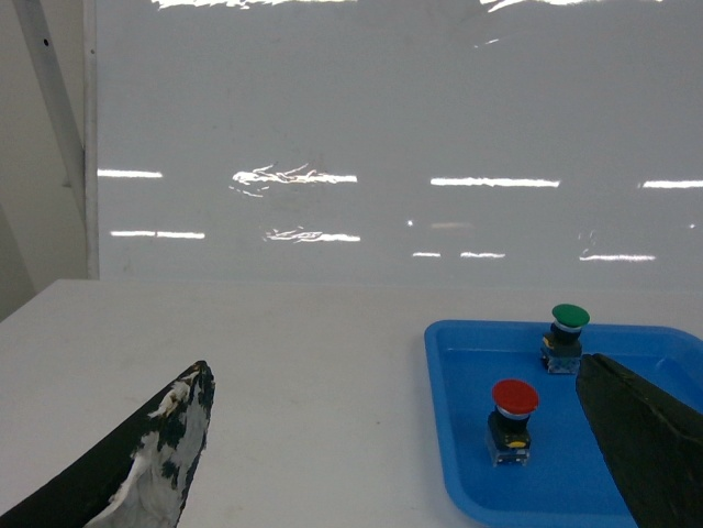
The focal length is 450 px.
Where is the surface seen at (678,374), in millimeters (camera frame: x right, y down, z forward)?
(370, 119, 515)

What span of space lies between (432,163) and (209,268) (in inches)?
15.51

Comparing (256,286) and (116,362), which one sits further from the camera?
(256,286)

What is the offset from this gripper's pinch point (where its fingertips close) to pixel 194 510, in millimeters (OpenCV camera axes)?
(-150, 179, 272)

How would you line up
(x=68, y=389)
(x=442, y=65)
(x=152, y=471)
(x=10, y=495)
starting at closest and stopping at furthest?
1. (x=152, y=471)
2. (x=10, y=495)
3. (x=68, y=389)
4. (x=442, y=65)

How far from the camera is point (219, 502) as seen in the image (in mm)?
379

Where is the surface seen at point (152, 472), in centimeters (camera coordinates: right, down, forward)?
(-3.6, 3.4, 7.5)

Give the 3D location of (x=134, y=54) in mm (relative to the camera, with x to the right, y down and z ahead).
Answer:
(-344, -332, 666)

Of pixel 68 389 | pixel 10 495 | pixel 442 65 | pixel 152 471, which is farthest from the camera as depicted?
pixel 442 65

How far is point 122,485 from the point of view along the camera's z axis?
67 millimetres

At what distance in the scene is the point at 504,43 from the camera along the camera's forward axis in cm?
65.2

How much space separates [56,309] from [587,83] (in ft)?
2.786

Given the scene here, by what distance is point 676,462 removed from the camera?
0.075 m

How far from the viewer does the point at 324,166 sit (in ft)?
2.272

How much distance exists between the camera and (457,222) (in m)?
0.700

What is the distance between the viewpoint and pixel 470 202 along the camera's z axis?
69.5 cm

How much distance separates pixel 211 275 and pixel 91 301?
0.574ft

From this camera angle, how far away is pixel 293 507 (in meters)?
0.374

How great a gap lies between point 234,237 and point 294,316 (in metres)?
0.184

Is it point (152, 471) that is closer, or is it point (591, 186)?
point (152, 471)

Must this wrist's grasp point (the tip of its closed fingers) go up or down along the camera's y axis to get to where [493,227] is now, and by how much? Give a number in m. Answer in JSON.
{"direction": "up", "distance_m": 0.096}

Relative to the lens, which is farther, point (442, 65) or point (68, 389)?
point (442, 65)

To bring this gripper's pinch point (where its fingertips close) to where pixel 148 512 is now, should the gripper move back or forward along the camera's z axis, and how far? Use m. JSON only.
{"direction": "back", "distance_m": 0.025}

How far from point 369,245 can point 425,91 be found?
9.75 inches

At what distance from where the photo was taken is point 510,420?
1.231ft

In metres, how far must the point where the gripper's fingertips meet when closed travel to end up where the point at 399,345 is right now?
0.471

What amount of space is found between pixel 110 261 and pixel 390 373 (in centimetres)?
50.7
